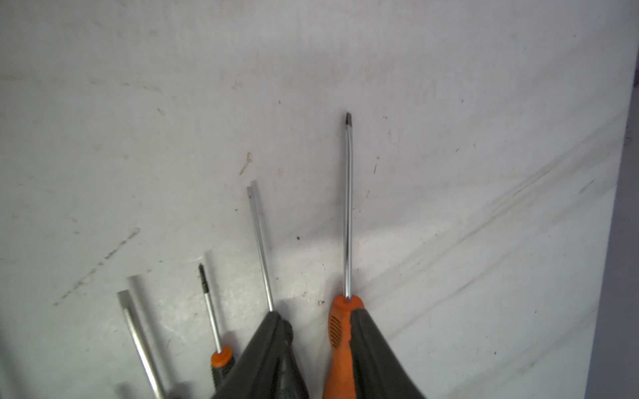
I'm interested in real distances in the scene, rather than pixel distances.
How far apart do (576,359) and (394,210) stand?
0.719 feet

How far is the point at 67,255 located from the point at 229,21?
0.13 meters

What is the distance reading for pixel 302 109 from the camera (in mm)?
119

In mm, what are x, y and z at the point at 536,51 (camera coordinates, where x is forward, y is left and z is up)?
(139, -137, 84)

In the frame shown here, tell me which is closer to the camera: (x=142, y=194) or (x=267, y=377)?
(x=267, y=377)

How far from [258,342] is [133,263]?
0.08 metres

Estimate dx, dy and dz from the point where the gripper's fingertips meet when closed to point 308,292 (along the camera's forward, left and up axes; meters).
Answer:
(0.040, 0.005, -0.004)

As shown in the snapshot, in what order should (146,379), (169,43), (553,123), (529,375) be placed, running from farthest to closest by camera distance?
(529,375) → (553,123) → (146,379) → (169,43)

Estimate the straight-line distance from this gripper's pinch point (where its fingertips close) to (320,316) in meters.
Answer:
0.05

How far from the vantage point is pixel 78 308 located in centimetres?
11.3

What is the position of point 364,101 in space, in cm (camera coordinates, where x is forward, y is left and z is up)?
(12.4, -2.7, 4.9)

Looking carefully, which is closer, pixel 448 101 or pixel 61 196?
pixel 61 196

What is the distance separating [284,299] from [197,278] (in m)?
0.05

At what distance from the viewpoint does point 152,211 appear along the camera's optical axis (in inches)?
4.44

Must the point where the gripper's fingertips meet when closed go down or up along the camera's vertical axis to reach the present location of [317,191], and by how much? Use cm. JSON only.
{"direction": "up", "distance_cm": 5.3}

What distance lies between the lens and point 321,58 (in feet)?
0.38

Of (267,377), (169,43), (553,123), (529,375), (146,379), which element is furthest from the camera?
(529,375)

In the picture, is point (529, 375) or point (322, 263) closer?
point (322, 263)

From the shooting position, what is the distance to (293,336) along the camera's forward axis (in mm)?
138

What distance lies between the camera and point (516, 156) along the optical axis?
0.15 m

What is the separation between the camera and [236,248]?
0.12 meters

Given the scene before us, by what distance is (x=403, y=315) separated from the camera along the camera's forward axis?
0.495ft

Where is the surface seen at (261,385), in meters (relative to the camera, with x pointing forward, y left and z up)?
(0.066, 0.016, -0.052)

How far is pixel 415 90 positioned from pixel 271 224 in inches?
4.28

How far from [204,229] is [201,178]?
0.084ft

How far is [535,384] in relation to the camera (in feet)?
0.61

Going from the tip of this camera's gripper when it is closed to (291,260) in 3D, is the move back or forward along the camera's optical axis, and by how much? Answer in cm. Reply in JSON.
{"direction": "forward", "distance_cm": 3.5}
